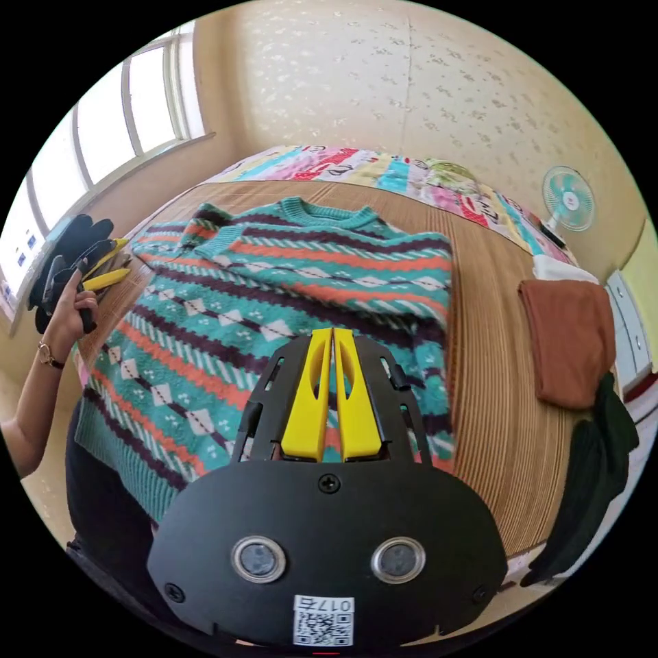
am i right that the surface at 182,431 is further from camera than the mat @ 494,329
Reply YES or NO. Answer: NO
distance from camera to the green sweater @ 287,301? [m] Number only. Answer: 0.258
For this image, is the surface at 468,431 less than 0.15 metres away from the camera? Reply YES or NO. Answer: NO
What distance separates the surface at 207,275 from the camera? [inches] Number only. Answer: 11.6
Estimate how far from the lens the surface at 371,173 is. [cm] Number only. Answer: 63.8
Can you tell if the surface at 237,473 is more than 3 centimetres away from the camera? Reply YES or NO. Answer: YES
